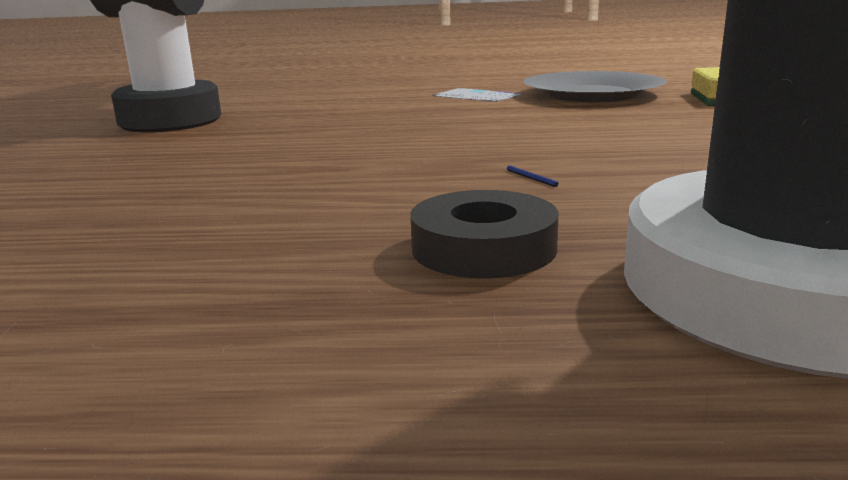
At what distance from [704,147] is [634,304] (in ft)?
0.908

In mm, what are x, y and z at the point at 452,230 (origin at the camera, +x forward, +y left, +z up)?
(306, -13, 4)

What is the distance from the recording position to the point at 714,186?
263 mm

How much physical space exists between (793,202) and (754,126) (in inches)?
1.16

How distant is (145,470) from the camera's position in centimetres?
19.1

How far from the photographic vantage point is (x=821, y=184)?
0.740ft

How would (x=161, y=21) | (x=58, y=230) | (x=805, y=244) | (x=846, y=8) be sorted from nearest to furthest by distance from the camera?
1. (x=846, y=8)
2. (x=805, y=244)
3. (x=58, y=230)
4. (x=161, y=21)

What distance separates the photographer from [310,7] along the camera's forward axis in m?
2.992

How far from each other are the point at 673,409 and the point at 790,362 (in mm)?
47

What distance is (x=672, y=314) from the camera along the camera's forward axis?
0.249m

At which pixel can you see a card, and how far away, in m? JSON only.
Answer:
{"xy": [477, 95], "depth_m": 0.742}

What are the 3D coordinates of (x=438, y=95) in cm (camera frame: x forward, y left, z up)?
(75.1, -1.6, 16.0)

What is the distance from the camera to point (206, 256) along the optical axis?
1.107 ft

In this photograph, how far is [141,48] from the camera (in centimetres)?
61.1

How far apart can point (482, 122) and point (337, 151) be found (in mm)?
151

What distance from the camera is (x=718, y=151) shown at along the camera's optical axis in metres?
0.258

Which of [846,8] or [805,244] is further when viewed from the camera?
[805,244]

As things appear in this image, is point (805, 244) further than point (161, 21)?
No
